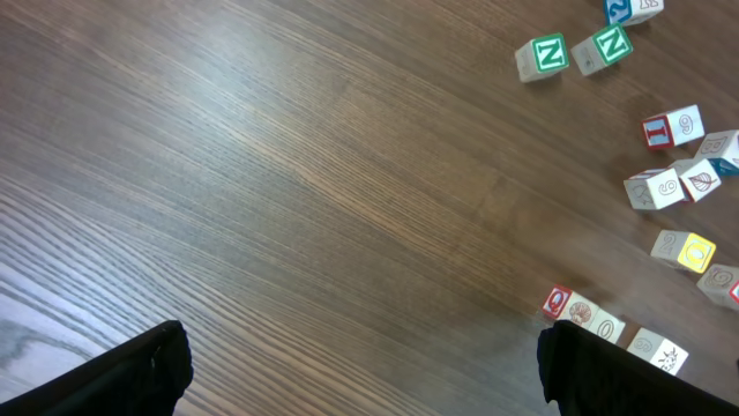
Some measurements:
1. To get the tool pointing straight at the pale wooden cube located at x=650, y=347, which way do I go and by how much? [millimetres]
253 mm to the right, 187 mm down
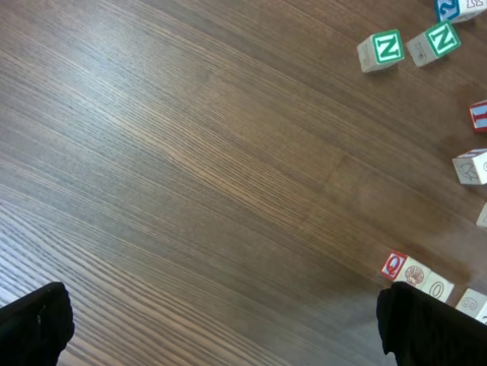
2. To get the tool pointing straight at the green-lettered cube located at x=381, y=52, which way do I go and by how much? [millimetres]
150 mm to the right, 46 mm up
